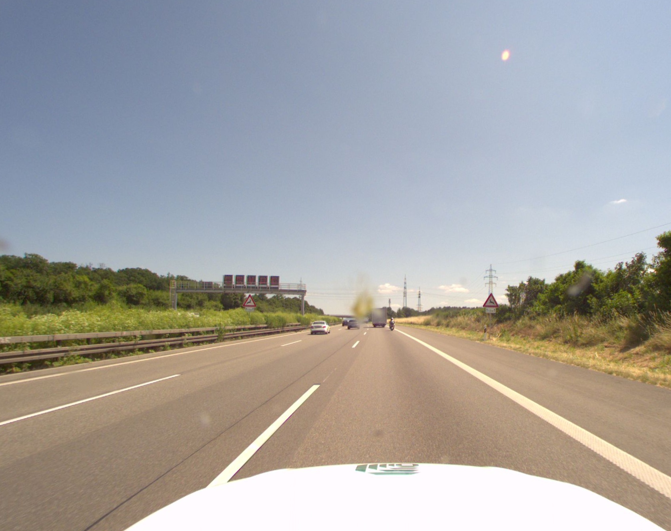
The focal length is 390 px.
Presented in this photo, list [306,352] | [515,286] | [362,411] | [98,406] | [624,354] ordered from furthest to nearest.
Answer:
1. [515,286]
2. [306,352]
3. [624,354]
4. [98,406]
5. [362,411]

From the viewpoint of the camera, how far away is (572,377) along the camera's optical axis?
857 centimetres

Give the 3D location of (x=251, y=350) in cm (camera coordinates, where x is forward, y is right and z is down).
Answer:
(2008, -418, 437)

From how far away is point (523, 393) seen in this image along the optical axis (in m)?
6.97

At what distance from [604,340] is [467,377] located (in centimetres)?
999

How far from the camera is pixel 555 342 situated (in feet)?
61.8

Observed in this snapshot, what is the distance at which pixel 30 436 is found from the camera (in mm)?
5635

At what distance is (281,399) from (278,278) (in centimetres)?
5856

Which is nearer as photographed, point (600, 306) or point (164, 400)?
point (164, 400)

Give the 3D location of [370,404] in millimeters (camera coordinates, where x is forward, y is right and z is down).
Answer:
(6475, 620, 2385)

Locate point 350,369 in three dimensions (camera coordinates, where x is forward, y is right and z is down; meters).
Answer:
(11.28, 0.47, 3.07)

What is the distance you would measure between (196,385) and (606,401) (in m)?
8.70

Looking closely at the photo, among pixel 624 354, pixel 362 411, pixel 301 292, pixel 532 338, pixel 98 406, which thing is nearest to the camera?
pixel 362 411

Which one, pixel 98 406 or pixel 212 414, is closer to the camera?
pixel 212 414

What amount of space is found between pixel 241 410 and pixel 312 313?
63110 mm

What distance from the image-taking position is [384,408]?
6343 mm

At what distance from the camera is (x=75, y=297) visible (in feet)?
166

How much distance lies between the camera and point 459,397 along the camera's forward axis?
683 cm

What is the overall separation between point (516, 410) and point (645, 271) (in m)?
18.0

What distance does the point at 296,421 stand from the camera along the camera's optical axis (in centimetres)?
571

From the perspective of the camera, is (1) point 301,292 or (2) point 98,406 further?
(1) point 301,292

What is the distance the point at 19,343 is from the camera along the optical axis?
504 inches

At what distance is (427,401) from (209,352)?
1498cm
